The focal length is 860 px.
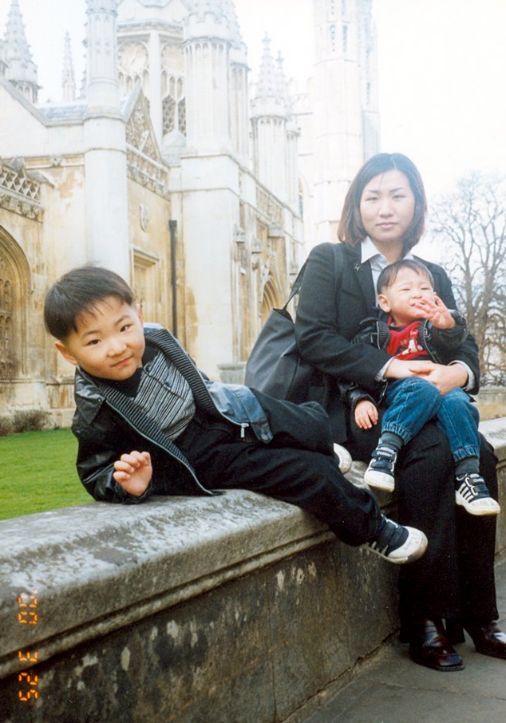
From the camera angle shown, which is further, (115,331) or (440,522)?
(440,522)

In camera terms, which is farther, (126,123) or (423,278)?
(126,123)

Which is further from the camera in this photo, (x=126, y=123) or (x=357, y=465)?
(x=126, y=123)

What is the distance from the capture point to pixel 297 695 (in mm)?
2041

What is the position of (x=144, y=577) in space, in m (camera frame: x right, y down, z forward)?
(-0.19, 0.39, 1.54)

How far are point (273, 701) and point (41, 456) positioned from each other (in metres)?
0.88

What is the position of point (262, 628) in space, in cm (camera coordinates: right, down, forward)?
(2, 61, 193)

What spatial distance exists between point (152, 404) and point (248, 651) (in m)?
0.61

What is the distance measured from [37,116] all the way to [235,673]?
1.77m

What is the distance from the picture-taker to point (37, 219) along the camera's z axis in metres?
2.63

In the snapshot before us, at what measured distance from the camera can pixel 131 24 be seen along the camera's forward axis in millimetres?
3062

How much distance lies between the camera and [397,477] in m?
2.56

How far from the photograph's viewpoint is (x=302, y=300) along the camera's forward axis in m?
2.92

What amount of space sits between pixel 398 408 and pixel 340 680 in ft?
2.62

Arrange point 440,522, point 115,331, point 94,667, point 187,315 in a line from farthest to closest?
1. point 187,315
2. point 440,522
3. point 115,331
4. point 94,667

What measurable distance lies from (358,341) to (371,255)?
32 centimetres

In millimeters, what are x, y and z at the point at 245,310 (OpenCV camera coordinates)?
(-31, -210, 3509)

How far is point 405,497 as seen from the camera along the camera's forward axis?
2.51 meters

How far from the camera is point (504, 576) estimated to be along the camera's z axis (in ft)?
11.6

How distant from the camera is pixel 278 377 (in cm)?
288

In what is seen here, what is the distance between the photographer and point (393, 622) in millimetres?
2673

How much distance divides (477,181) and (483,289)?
1.35 ft

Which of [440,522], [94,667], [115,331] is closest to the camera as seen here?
[94,667]
